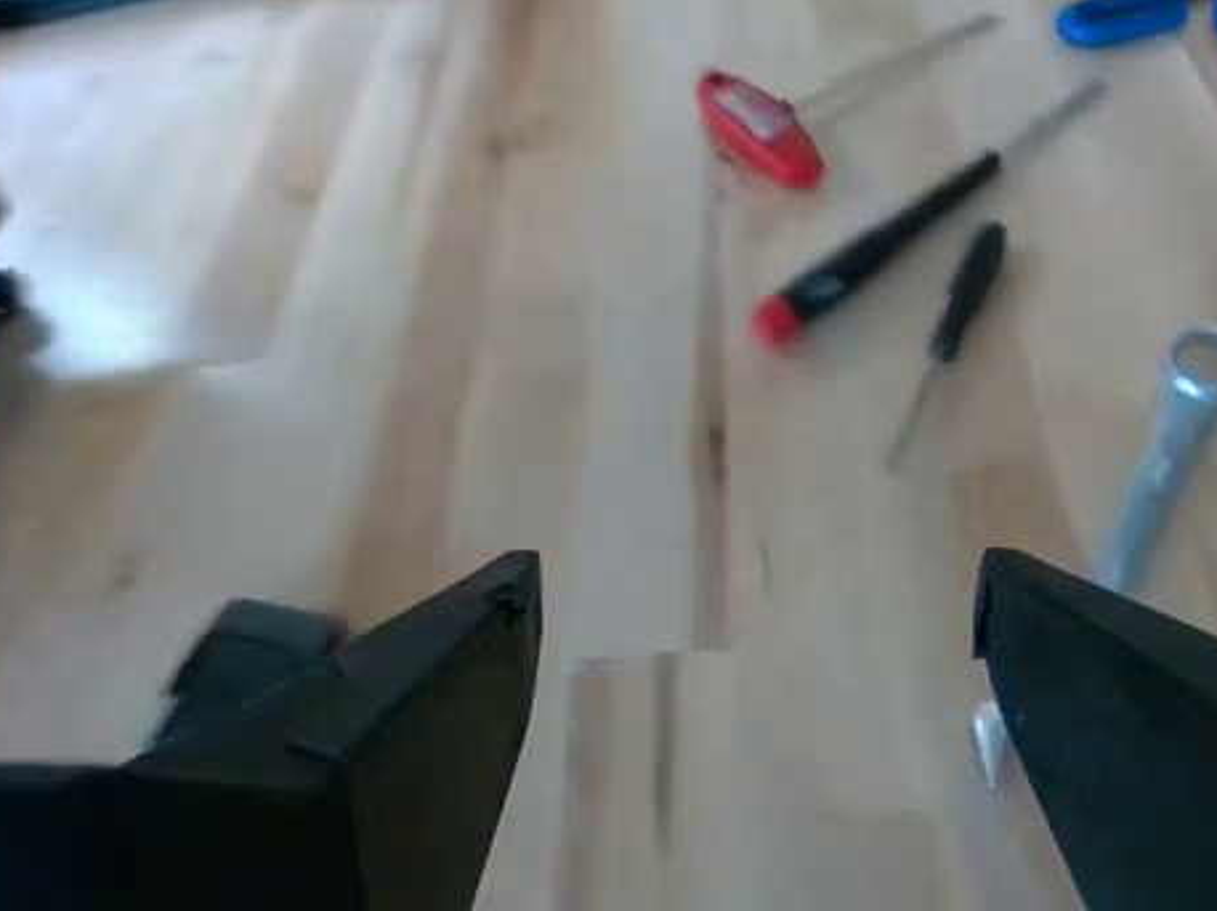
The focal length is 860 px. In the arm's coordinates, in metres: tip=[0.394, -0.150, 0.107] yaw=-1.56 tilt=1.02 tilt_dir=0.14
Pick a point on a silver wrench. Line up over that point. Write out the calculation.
Silver wrench: at (1210, 354)
Spot straight below the gripper: (837, 816)
Gap right in the image: about 0.118 m
Gap up in the image: about 0.117 m
Image right, in the arm's axes = (cos(yaw), sin(yaw)) = (cos(-1.56), sin(-1.56)) = (0.011, -1.000)
Image up, in the arm's axes = (-sin(yaw), cos(yaw)) = (1.000, 0.011)
Move = gap right * image right + gap up * image up = 0.118 * (0.011, -1.000) + 0.117 * (1.000, 0.011) = (0.118, -0.117) m
Target = tip + move = (0.394, -0.150) + (0.118, -0.117) = (0.512, -0.267) m
Length of the move = sqrt(0.118^2 + (-0.117)^2) = 0.166 m
Lined up to begin with (within 0.02 m)? 0.166 >= 0.02, so no
